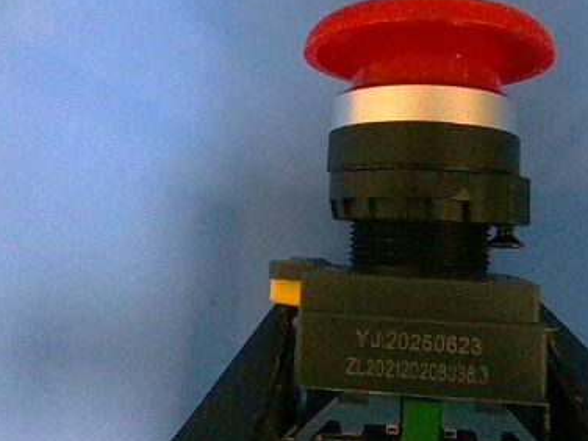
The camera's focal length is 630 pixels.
the depth at the button at pixel 424,161?
[1] 8.0 cm [2] 16.7 cm
[1]
What distance separates the spot at pixel 404,347 from the camera?
[1] 2.2 cm [2] 4.2 cm [3] 7.9 cm [4] 1.2 cm
[3]
Depth difference? the spot at pixel 277,190 vs. the spot at pixel 285,374.
[1] 4.1 cm [2] 2.8 cm
[1]
Does the spot at pixel 97,307 appear deeper in the image than the spot at pixel 368,311?
[1] No [2] Yes
[2]
distance from camera to the spot at pixel 499,78?
[1] 8.7 cm [2] 14.9 cm [3] 5.1 cm
[1]
Quick one: depth of the spot at pixel 39,282?
[1] 8.2 cm [2] 13.0 cm
[2]
